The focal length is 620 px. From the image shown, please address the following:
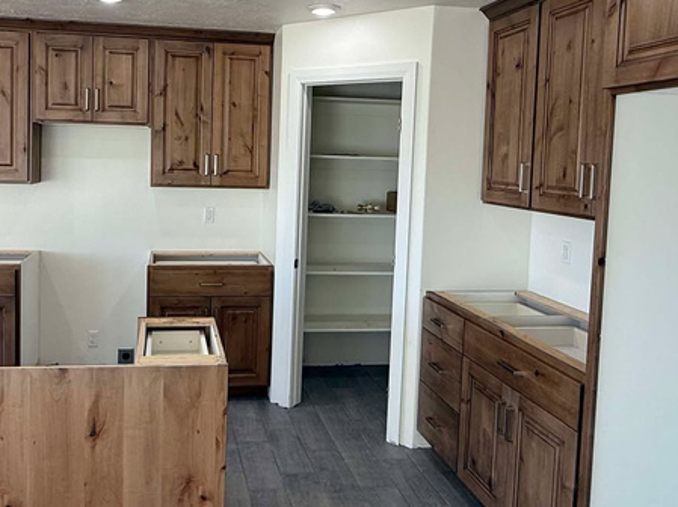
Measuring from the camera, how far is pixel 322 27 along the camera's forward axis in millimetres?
3653

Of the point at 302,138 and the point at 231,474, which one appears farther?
the point at 302,138

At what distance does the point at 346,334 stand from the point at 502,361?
2.18 meters

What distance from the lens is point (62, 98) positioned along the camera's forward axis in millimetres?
3712

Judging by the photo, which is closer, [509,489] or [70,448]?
[70,448]

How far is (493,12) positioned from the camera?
3.27m

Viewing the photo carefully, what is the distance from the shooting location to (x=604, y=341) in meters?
2.21

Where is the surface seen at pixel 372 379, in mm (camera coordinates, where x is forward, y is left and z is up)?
(4709, -192, -885)

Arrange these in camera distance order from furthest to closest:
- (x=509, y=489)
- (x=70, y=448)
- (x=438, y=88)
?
(x=438, y=88)
(x=509, y=489)
(x=70, y=448)

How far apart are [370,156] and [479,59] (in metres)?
1.19

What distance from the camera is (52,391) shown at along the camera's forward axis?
1997mm

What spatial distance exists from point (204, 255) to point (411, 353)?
163cm

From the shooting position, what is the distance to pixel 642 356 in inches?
89.2

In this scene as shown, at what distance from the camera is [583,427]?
7.48ft

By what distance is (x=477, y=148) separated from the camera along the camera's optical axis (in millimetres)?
3495

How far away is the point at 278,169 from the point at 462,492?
6.89 ft

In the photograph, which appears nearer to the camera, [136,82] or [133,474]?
[133,474]

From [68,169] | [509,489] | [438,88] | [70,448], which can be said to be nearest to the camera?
[70,448]

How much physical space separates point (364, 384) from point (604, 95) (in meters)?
2.93

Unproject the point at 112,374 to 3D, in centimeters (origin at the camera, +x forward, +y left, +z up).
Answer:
(205, 77, -40)

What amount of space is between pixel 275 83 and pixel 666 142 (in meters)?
2.52

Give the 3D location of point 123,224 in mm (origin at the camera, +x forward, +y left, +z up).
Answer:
(4255, 1558, 222)

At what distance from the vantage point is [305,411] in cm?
405
